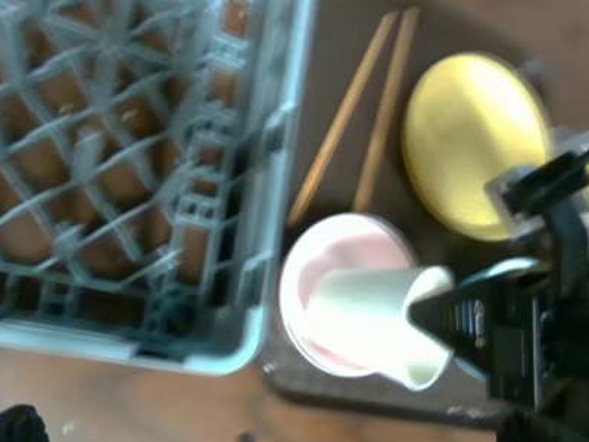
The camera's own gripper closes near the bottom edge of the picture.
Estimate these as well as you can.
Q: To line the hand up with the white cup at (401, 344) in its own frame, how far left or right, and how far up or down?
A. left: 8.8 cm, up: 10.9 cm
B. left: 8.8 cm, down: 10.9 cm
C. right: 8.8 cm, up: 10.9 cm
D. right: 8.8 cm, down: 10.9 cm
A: D
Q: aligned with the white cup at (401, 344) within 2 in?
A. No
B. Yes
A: A
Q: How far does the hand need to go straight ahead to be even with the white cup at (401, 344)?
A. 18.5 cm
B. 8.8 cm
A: A
